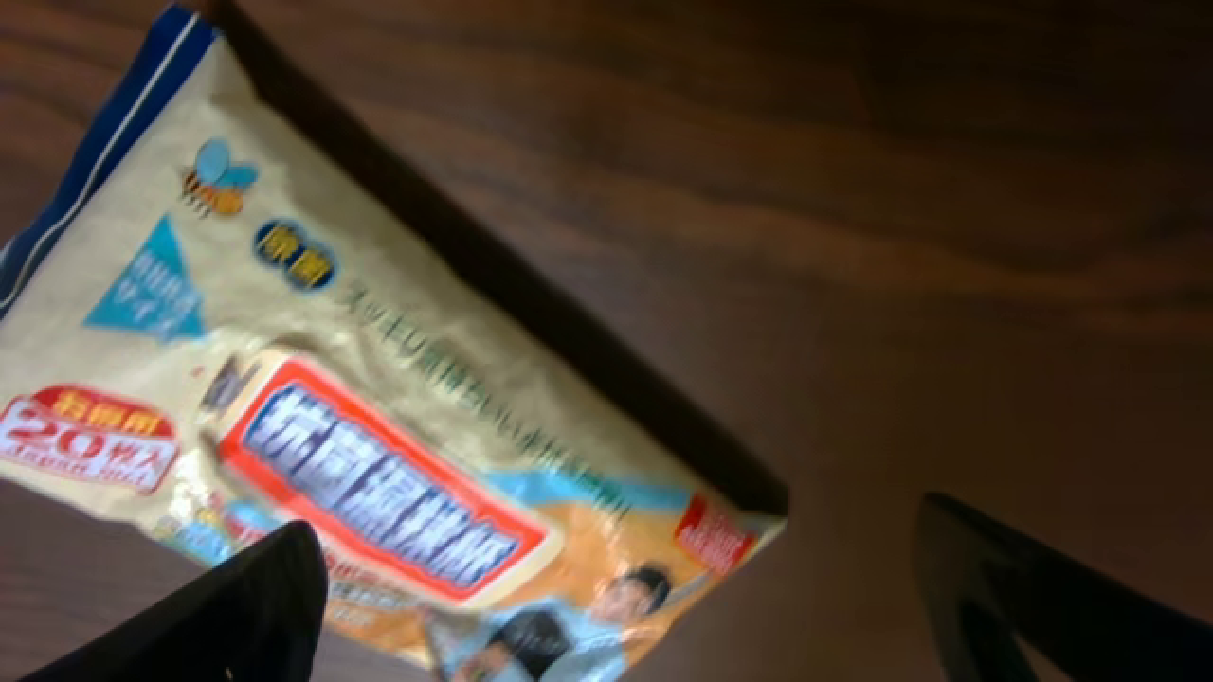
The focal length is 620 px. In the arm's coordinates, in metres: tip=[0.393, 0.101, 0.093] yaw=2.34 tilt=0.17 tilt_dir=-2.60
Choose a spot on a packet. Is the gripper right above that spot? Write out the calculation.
Packet: at (292, 357)
Where the gripper would land: (590, 379)
Error right in the image ≈ -0.075 m
Error up in the image ≈ 0.014 m
Image right, in the arm's axes = (cos(yaw), sin(yaw)) = (cos(2.34), sin(2.34)) = (-0.696, 0.718)
Image up, in the arm's axes = (-sin(yaw), cos(yaw)) = (-0.718, -0.696)
Move = error right × image right + error up × image up = -0.075 × (-0.696, 0.718) + 0.014 × (-0.718, -0.696) = (0.042, -0.064) m
Target = tip + move = (0.393, 0.101) + (0.042, -0.064) = (0.435, 0.037) m
Length of the move = √(0.042² + (-0.064)²) = 0.077 m
Lined up (within 0.02 m)? 0.077 ≥ 0.02, so no
